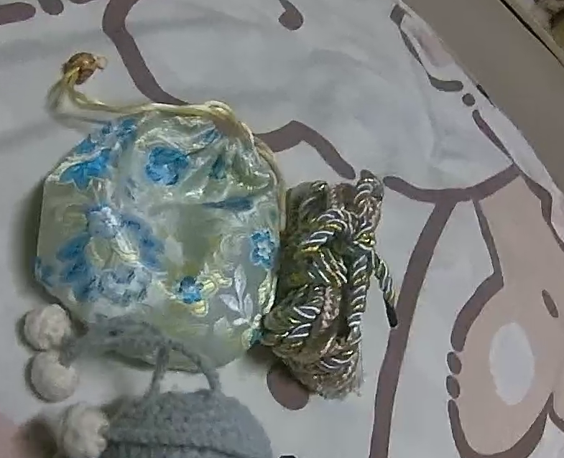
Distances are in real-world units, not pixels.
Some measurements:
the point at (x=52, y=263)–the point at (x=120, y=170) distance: 3.7 cm
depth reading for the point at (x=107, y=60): 21.5 cm
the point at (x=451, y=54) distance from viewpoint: 46.8 cm
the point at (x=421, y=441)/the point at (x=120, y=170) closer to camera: the point at (x=120, y=170)
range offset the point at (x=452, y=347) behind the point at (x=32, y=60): 7.4 cm
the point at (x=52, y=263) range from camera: 14.4 cm
